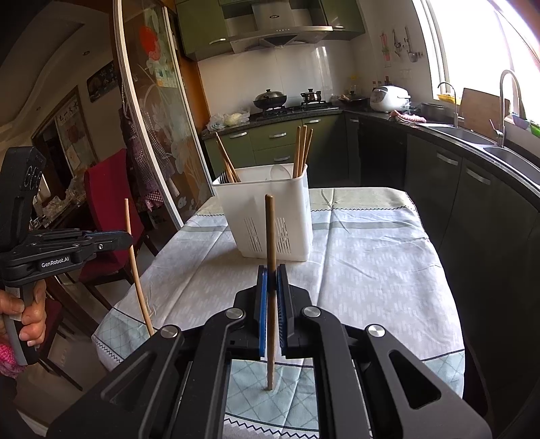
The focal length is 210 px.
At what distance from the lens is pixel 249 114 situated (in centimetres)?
183.9

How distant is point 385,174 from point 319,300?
1.244 m

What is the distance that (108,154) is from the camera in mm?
2104

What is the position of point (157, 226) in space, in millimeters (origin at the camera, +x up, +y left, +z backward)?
(-37, 1262, -2128)

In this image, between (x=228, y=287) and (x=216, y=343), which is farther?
(x=228, y=287)

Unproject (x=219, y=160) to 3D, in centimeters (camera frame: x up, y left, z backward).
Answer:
(56.6, 43.8, -179.3)

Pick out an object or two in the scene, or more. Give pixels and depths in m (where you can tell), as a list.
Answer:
- dark red chair (108, 209): 0.858 m
- darker brown wooden chopstick (270, 230)

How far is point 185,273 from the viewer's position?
1.295 feet

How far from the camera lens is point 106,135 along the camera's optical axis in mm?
1969

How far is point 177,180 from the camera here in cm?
116.6

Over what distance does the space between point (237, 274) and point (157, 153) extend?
0.911m

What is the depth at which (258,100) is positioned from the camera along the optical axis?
1.691m

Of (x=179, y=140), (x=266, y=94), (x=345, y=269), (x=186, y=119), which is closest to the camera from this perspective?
(x=345, y=269)

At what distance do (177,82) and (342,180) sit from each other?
5.807 feet

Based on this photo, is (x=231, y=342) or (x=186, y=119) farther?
(x=186, y=119)

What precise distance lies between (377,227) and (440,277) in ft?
0.567

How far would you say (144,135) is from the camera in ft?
2.612

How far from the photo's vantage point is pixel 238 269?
1.240 ft
